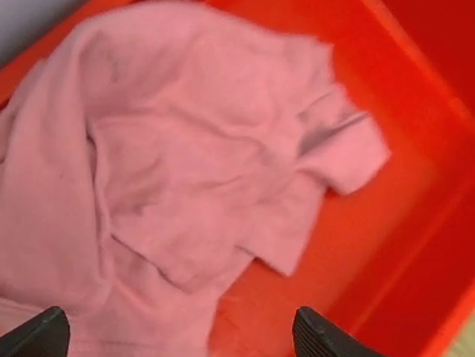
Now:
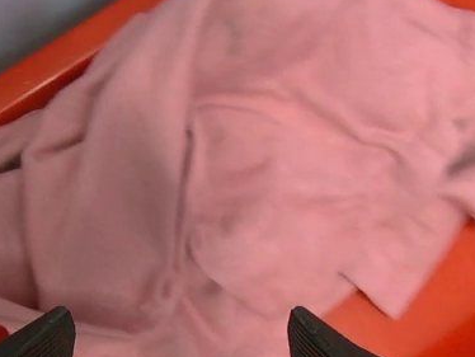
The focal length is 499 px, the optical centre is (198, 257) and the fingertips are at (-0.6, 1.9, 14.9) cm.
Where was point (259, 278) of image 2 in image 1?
[174, 254]
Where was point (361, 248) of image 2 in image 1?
[249, 222]
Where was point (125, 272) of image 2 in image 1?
[62, 255]
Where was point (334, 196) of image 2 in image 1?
[218, 181]
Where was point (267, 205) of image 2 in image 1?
[167, 192]
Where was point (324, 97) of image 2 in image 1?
[193, 107]
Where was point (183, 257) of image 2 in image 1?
[108, 241]
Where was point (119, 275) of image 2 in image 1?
[58, 258]
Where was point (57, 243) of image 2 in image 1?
[2, 235]
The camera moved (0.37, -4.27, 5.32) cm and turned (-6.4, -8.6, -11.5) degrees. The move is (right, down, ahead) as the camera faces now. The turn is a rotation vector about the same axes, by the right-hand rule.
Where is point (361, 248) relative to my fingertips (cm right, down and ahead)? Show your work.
Same point in image 1: (249, 222)
Lens distortion: small
With the camera's turn undone = (249, 222) rotated by (6.4, 8.6, 11.5) degrees = (339, 183)
Parallax in y = 183 - 248 = -65 px
Pixels from centre = 183 - 257 = -74 px
Depth = (focal length * move down - pixels from centre * move ahead) / parallax = (499 * (-4.27) - (-74) * 5.32) / (-65) = (-2130.73 - (-393.68)) / (-65) = -1737.05 / (-65) = 26.7 cm
Right of the camera = (x - centre x) * depth / focal length = (361 - 198) * 26.7 / 499 = 8.7 cm
Down from the camera = (y - centre y) * depth / focal length = (248 - 257) * 26.7 / 499 = -0.5 cm
From the fingertips = (right, down, depth) - fingertips = (8.7, -0.5, 26.7) - (-0.6, 1.9, 14.9) = (9.3, -2.4, 11.8) cm
If I closed now, would that point be between the fingertips? no
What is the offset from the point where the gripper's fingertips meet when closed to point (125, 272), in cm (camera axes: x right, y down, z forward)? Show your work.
Same point in image 1: (62, 255)
Lens distortion: small
With the camera's turn undone = (62, 255) rotated by (6.4, 8.6, 11.5) degrees = (147, 181)
Parallax in y = 181 - 272 = -91 px
Pixels from centre = 181 - 257 = -76 px
Depth = (focal length * move down - pixels from centre * move ahead) / parallax = (499 * (-4.27) - (-76) * 5.32) / (-91) = (-2130.73 - (-404.32)) / (-91) = -1726.41 / (-91) = 19.0 cm
Right of the camera = (x - centre x) * depth / focal length = (125 - 198) * 19.0 / 499 = -2.8 cm
Down from the camera = (y - centre y) * depth / focal length = (272 - 257) * 19.0 / 499 = 0.6 cm
From the fingertips = (right, down, depth) - fingertips = (-2.8, 0.6, 19.0) - (-0.6, 1.9, 14.9) = (-2.2, -1.3, 4.1) cm
If I closed now, would that point be between the fingertips? no
